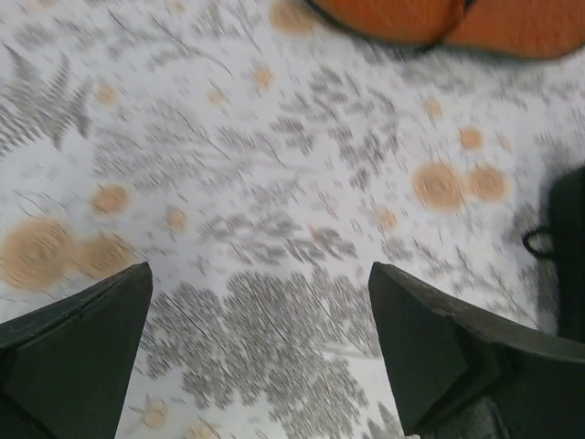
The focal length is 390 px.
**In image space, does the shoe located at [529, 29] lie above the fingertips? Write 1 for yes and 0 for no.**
1.

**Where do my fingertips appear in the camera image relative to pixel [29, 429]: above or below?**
In the camera image, the fingertips are above pixel [29, 429].

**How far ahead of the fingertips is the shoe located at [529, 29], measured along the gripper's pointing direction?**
Looks like 9.0 in.

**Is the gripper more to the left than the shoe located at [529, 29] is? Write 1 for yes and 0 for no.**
1

